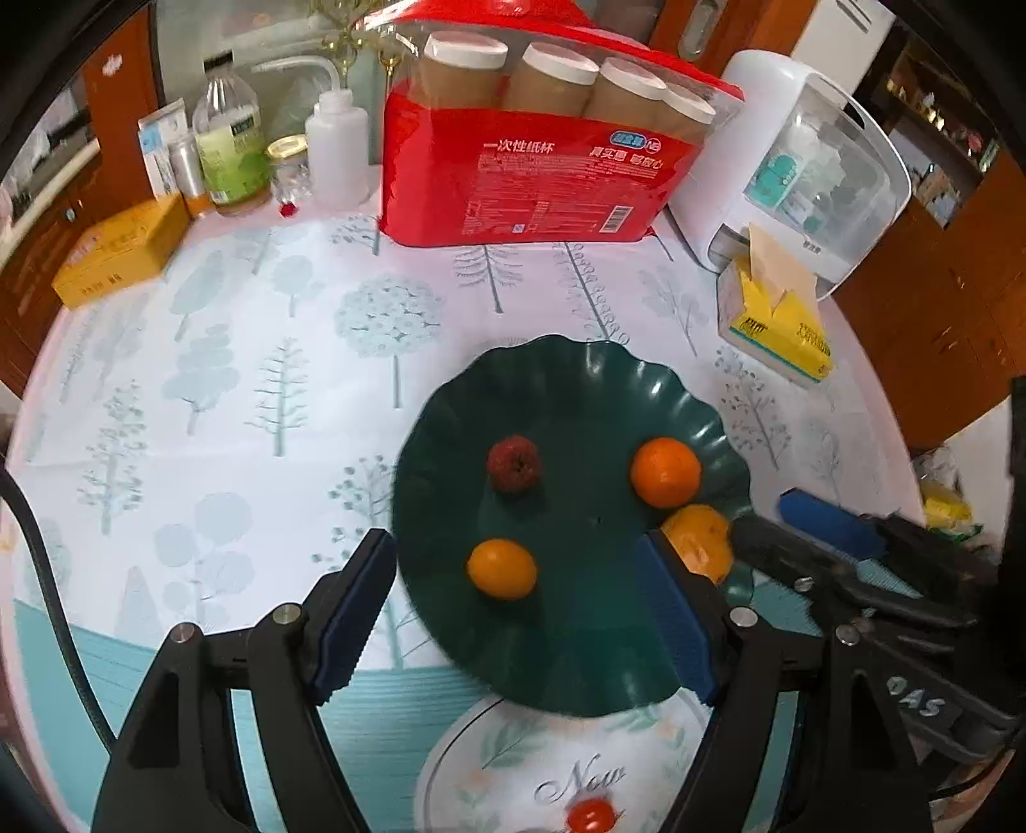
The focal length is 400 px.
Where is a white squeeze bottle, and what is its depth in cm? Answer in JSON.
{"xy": [337, 154], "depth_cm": 27.0}
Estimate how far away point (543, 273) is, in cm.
32.8
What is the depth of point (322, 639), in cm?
6.7
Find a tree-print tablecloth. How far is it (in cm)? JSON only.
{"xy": [257, 385], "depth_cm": 23.3}
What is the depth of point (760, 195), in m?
0.342
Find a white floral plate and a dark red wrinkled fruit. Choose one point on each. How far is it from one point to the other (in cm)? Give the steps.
White floral plate: at (513, 757), depth ≈ 16.9 cm
Dark red wrinkled fruit: at (513, 463), depth ≈ 21.4 cm
Difference across the image ≈ 16.7 cm
Depth difference = 21.4 - 16.9 = 4.5 cm
Straight-line distance = sqrt(difference across the image^2 + depth difference^2) = sqrt(16.7^2 + 4.5^2) = 17.3 cm
